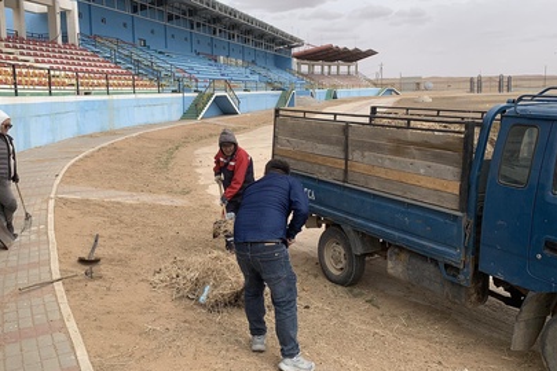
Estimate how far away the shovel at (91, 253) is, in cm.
661.7
